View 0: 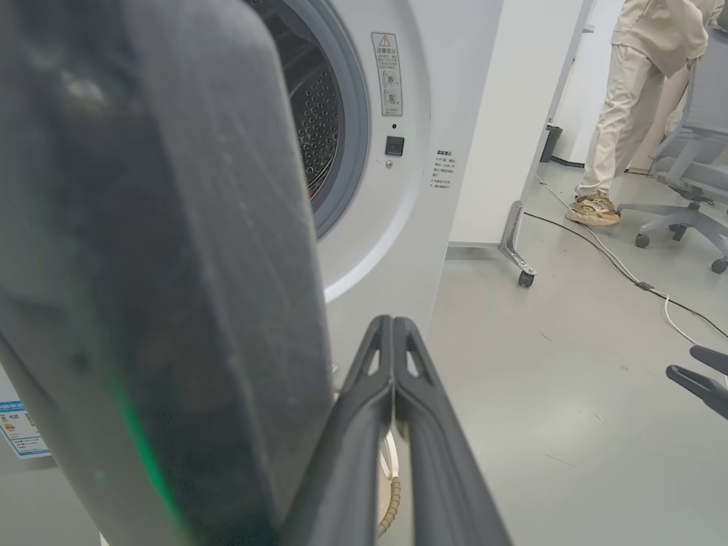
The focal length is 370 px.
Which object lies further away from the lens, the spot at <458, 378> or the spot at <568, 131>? The spot at <568, 131>
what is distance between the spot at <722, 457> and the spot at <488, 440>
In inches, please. 18.4 inches
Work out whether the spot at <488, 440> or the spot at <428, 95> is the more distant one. The spot at <488, 440>
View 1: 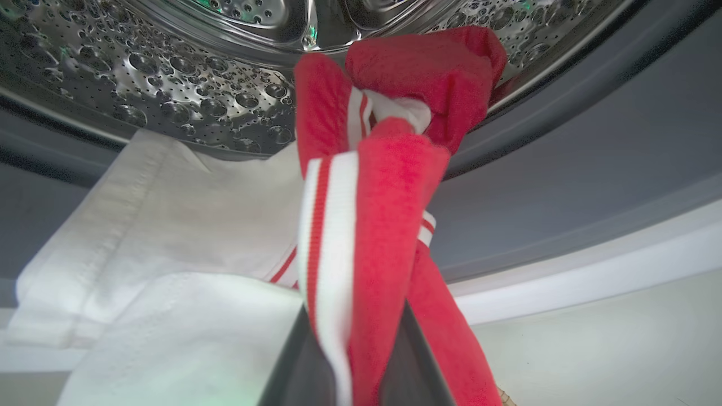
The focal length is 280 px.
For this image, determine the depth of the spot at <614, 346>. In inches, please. 16.3 inches
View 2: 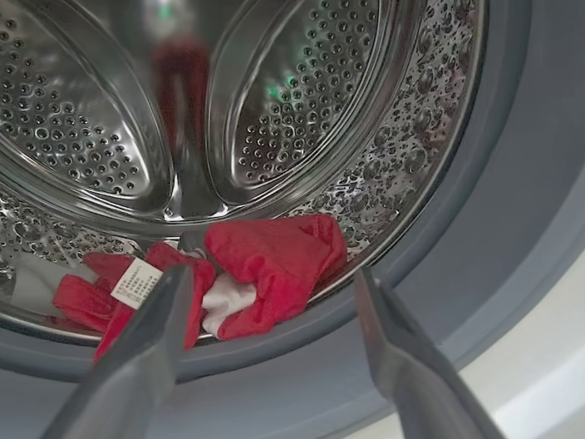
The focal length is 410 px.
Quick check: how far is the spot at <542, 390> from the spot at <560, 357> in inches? 0.8 inches
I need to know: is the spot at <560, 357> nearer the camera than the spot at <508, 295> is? No
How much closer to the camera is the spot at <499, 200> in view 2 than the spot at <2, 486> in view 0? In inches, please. 13.6 inches
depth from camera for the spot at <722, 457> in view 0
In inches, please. 24.7 inches
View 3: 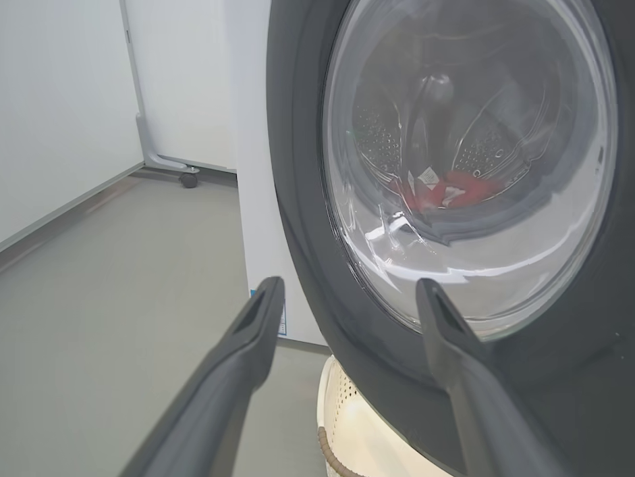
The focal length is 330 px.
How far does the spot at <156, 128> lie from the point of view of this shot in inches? 43.5 inches
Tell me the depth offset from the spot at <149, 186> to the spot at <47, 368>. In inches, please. -21.9 inches
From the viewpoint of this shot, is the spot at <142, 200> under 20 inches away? No
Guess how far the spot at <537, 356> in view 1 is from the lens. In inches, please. 15.9 inches
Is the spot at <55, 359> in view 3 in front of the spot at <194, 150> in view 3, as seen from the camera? Yes
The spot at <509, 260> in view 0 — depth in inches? 50.5 inches
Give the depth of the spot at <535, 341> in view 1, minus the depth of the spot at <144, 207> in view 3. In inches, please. -24.1 inches
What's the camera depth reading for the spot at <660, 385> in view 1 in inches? 15.2 inches
